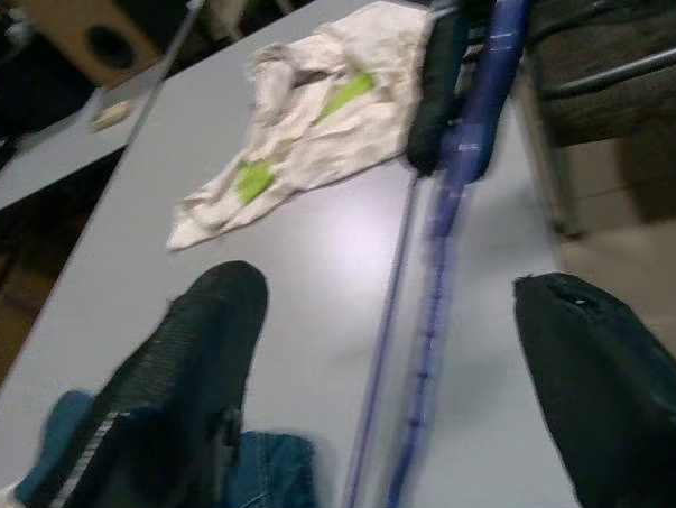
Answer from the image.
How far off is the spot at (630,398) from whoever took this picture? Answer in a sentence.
The range from the camera to the spot at (630,398) is 6.3 centimeters.

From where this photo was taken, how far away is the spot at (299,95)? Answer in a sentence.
Relative to the camera, the spot at (299,95) sits at a depth of 60.2 centimeters.

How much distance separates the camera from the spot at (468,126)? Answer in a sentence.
The spot at (468,126) is at a depth of 15.0 centimeters.

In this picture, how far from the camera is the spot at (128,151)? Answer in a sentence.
The distance from the camera to the spot at (128,151) is 85.5 centimeters.

